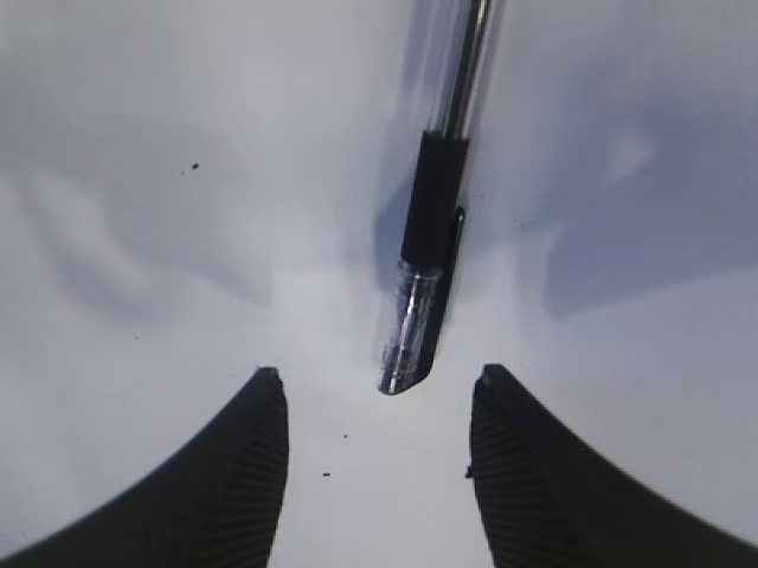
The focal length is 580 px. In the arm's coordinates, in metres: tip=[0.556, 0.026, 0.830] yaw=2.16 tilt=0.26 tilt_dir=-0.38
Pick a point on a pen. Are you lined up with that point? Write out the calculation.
Pen: at (429, 237)
Spot straight below the gripper: (395, 309)
Offset right in the picture: about 0.007 m
Offset up in the picture: about 0.021 m
Picture right, in the arm's axes = (cos(yaw), sin(yaw)) = (cos(2.16), sin(2.16)) = (-0.556, 0.831)
Picture up, in the arm's axes = (-sin(yaw), cos(yaw)) = (-0.831, -0.556)
Move = offset right * picture right + offset up * picture up = 0.007 * (-0.556, 0.831) + 0.021 * (-0.831, -0.556) = (-0.021, -0.006) m
New position = tip + move = (0.556, 0.026) + (-0.021, -0.006) = (0.535, 0.020) m
Distance to move = sqrt((-0.021)^2 + (-0.006)^2) = 0.022 m
Lined up (within 0.02 m)? 0.022 >= 0.02, so no
